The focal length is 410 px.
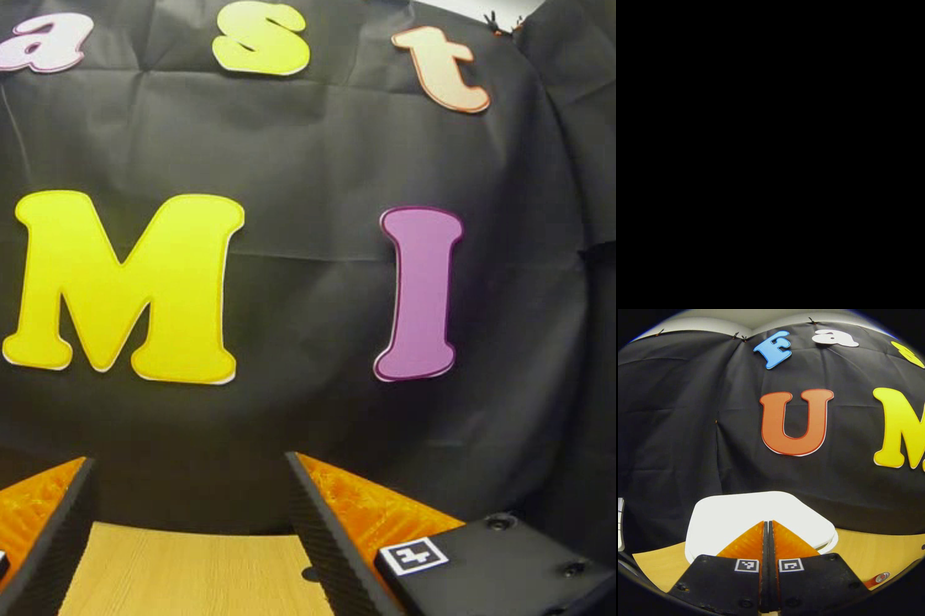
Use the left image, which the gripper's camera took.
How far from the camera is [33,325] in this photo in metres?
0.453

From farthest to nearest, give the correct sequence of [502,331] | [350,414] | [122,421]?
[502,331]
[350,414]
[122,421]

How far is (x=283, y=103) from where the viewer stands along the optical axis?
1.897 ft

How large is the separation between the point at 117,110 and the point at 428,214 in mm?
544

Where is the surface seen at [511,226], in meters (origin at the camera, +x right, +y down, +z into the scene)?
(0.395, -0.158, 0.656)

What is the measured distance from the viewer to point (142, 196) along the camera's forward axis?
1.657ft

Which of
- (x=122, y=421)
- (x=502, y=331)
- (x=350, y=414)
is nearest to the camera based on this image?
(x=122, y=421)

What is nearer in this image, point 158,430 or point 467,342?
point 158,430

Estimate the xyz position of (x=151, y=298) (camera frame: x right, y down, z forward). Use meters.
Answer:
(-0.210, -0.012, 0.498)

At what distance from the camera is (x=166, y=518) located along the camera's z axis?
1.755 ft

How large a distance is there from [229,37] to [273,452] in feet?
2.712

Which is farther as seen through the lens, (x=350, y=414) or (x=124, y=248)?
(x=350, y=414)

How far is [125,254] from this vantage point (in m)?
0.493

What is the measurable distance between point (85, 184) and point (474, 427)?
2.613 ft

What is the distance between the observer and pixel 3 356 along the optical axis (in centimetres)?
44.0

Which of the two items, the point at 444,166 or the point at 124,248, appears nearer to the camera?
the point at 124,248

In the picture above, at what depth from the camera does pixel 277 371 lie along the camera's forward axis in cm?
54.1

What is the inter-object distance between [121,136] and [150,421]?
49.7 cm

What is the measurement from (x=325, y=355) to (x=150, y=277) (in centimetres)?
27.5

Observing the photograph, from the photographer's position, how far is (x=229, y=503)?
554mm

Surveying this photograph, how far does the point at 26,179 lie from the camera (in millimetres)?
460

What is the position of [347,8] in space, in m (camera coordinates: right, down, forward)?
(0.163, -0.756, 0.651)

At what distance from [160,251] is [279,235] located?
0.169 meters
